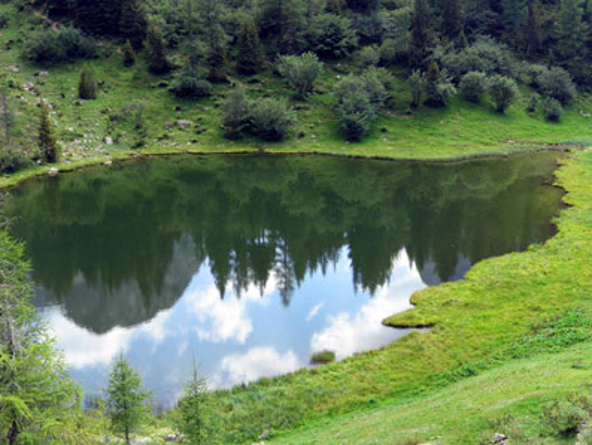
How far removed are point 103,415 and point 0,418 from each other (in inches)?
256

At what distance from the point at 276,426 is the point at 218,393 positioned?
400 centimetres

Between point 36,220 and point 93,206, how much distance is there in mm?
6273

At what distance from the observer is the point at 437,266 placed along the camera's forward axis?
46237 mm

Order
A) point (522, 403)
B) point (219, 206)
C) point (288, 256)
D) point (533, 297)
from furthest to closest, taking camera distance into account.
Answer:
point (219, 206)
point (288, 256)
point (533, 297)
point (522, 403)

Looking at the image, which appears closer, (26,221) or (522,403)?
(522,403)

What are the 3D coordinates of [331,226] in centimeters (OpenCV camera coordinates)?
(291, 32, 5542)

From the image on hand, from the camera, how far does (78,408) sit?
1821 cm

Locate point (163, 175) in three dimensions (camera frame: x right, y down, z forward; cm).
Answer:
(-1519, -537, 7031)

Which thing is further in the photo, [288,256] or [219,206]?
[219,206]

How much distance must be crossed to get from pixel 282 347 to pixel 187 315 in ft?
23.0

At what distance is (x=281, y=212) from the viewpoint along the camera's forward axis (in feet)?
193

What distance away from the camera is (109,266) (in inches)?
1721

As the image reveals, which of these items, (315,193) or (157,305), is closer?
(157,305)

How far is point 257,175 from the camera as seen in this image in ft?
238

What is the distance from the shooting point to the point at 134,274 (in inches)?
1688

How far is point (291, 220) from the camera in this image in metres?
56.5

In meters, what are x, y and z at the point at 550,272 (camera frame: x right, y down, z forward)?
(15.70, 3.13, 42.36)

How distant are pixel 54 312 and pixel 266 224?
75.1ft

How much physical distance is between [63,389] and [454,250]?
37.3 m

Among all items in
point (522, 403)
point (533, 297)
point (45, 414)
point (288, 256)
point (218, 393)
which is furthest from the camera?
point (288, 256)

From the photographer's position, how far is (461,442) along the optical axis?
19.1 m

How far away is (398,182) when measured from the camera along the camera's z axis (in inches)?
2789
